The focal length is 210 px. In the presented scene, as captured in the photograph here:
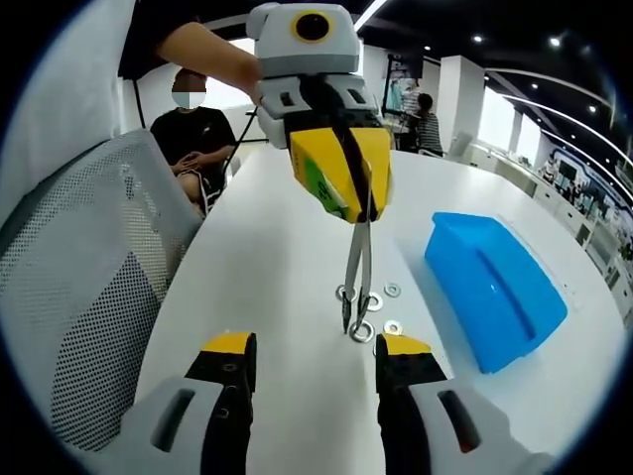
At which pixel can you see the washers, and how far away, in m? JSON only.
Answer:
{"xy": [394, 327], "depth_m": 0.148}

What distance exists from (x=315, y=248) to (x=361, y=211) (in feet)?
0.487

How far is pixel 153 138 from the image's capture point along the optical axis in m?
0.183

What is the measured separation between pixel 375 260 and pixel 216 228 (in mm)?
193

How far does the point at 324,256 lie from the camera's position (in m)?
0.214

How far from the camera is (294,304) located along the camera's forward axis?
0.538 feet

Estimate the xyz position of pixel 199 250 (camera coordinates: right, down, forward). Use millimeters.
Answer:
(-131, 14, 209)

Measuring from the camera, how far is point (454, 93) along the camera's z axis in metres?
2.561

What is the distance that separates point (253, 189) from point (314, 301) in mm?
240

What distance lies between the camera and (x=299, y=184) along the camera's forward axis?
14.11 inches

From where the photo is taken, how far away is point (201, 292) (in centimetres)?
16.5

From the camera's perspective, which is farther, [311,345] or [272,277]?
[272,277]

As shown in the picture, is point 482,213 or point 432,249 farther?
point 482,213

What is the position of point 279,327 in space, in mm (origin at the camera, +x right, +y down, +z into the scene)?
(-28, 68, 145)

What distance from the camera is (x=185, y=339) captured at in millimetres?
125

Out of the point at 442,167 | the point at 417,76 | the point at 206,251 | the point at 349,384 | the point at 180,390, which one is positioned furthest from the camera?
the point at 417,76

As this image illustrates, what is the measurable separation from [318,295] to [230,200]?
21.7 cm

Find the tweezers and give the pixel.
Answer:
(357, 259)

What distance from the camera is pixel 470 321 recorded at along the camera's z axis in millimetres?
132
